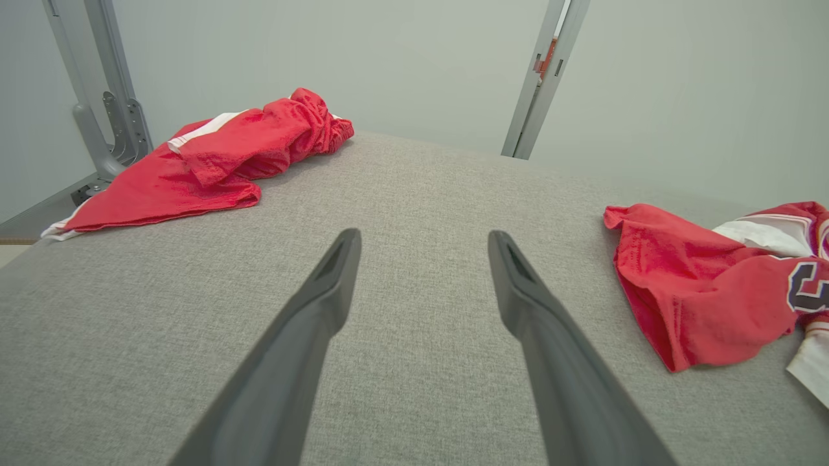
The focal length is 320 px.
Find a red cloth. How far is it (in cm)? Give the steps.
Pixel: (185, 185)
Edge pixels: (71, 229), (343, 119)
Apparent size = sqrt((343 - 71)^2 + (229 - 119)^2) = 293 px
Physical size ≈ 27.9 cm
Distance = focal length * physical size / apparent size = 320 * 27.9 / 293 = 30.5 cm
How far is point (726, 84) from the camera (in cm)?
68.4
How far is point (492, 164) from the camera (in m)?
0.45
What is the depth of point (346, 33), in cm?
69.6
